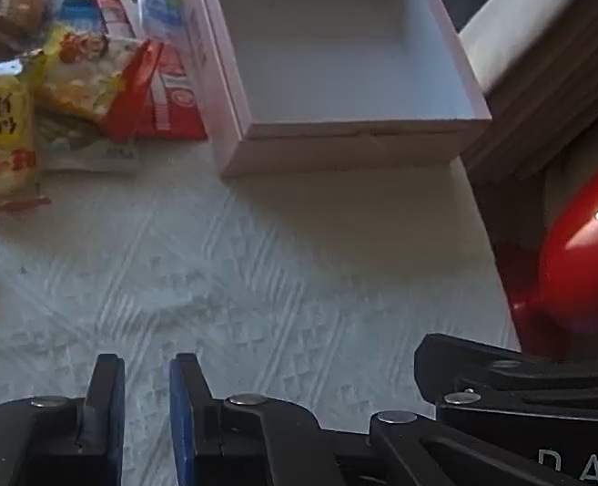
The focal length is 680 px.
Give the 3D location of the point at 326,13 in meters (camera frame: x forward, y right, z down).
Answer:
(0.553, 0.028, -0.191)

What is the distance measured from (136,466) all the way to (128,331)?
0.267 feet

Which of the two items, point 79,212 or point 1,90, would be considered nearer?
point 1,90

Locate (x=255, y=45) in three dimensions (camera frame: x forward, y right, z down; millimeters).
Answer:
(510, -30, -152)

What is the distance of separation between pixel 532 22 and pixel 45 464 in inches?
31.03

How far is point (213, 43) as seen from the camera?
1.432 ft

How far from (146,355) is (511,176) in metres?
0.971

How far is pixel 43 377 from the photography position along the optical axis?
0.366 m

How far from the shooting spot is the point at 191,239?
17.10 inches

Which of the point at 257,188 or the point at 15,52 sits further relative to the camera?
the point at 257,188

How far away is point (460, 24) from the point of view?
1084mm

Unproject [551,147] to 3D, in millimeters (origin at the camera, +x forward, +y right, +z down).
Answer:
(1126, 446, -157)

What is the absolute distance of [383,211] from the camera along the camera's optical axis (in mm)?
500

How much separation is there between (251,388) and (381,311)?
11.1 cm

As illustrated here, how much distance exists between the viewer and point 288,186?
477 millimetres

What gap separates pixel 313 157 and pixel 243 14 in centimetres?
14.2

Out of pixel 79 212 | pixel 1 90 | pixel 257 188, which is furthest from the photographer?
pixel 257 188

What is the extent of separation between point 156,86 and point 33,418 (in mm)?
379

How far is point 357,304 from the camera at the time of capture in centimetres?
46.4

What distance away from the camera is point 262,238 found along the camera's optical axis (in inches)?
17.88

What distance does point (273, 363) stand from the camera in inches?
16.73

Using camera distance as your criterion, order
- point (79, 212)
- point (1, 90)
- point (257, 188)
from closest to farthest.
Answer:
1. point (1, 90)
2. point (79, 212)
3. point (257, 188)

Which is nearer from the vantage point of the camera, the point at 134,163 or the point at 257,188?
the point at 134,163
